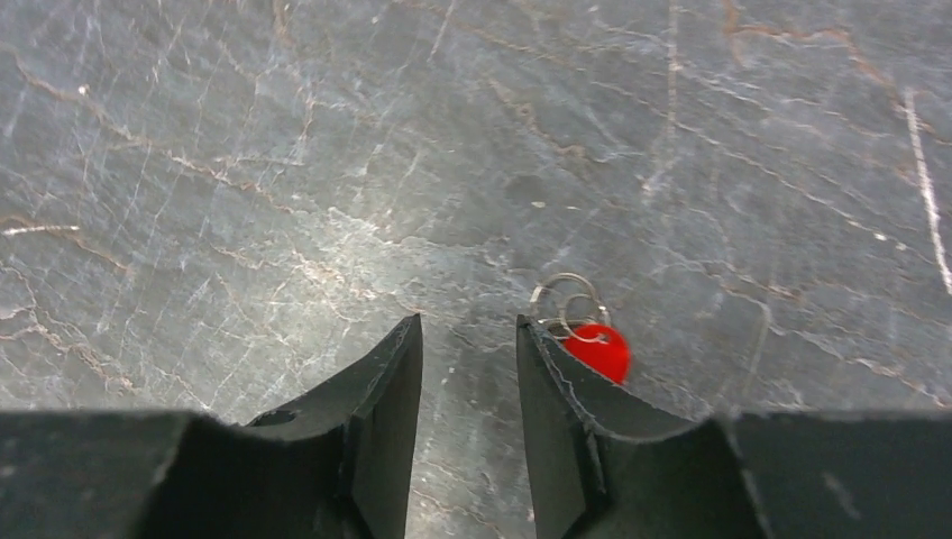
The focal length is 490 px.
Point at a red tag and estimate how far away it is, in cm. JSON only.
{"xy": [603, 354], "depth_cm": 16.6}
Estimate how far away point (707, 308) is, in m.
0.165
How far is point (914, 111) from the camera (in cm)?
16.1
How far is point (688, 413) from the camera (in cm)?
16.4
